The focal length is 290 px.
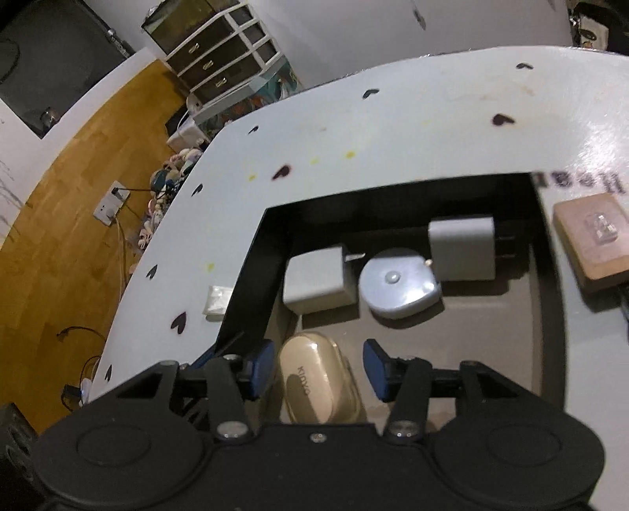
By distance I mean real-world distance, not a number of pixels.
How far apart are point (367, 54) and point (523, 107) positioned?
2.866ft

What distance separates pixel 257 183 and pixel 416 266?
28.1 centimetres

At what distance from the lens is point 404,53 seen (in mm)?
805

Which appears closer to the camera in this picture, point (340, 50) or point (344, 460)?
point (344, 460)

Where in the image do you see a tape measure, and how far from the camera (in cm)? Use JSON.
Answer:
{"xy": [400, 283], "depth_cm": 19.4}

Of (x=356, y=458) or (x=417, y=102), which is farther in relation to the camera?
(x=417, y=102)

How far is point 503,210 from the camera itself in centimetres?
15.9

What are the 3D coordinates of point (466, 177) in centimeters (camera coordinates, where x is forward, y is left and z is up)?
(14.9, -8.5, 5.6)

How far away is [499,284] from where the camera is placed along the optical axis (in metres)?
0.173

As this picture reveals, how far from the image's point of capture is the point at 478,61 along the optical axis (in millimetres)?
317

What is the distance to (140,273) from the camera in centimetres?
44.7

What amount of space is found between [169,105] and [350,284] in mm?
1353

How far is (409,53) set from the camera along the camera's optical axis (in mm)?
798

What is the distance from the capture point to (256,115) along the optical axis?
563 millimetres

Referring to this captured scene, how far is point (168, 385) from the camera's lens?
0.235 feet

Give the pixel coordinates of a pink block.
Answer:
[590, 244]

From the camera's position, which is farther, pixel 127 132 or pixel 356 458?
pixel 127 132

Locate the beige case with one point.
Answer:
[318,386]

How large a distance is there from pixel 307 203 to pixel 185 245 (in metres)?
0.279

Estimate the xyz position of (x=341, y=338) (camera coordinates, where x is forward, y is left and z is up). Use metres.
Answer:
(0.214, -0.015, -0.049)

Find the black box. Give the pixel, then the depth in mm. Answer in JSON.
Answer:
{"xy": [251, 275], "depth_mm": 209}
